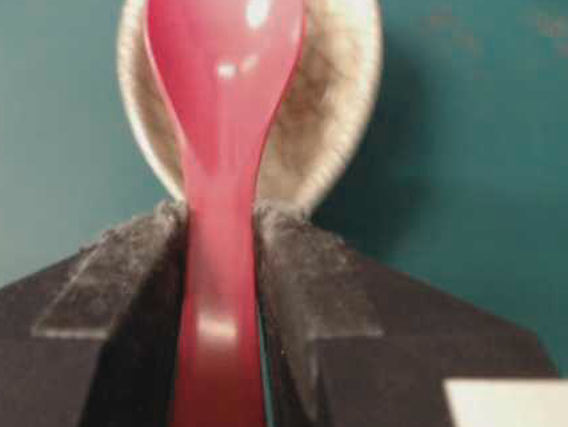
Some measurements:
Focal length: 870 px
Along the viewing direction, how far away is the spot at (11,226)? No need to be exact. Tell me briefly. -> 22 centimeters.
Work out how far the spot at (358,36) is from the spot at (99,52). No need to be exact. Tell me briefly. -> Close to 8 centimeters.
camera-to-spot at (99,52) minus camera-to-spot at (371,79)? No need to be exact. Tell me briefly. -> Looks like 4 centimeters.
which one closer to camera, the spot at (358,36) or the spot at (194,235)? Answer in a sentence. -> The spot at (194,235) sits closer.
